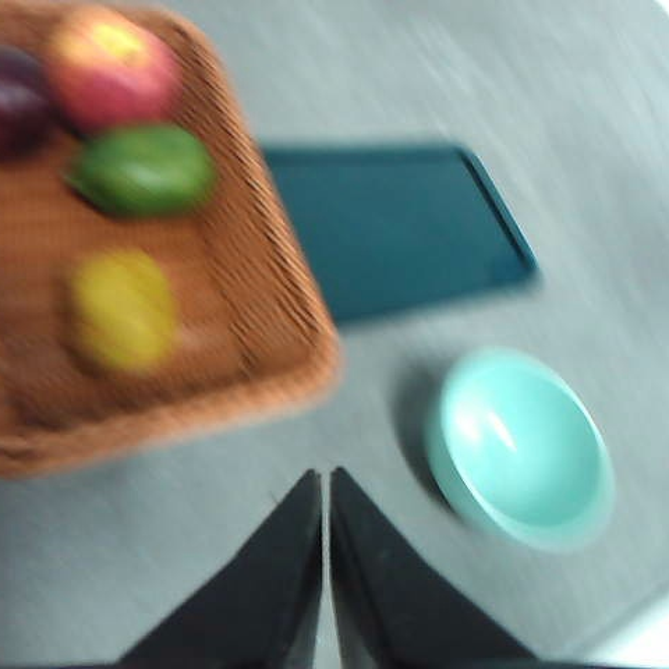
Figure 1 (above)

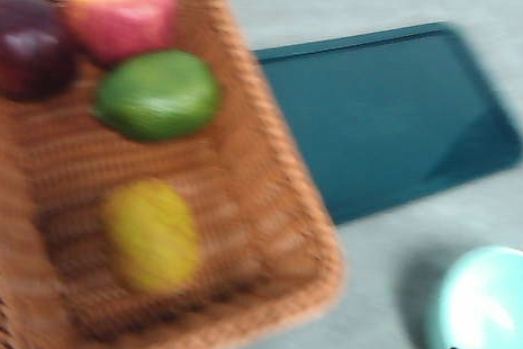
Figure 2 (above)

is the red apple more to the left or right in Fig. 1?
left
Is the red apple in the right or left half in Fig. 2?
left
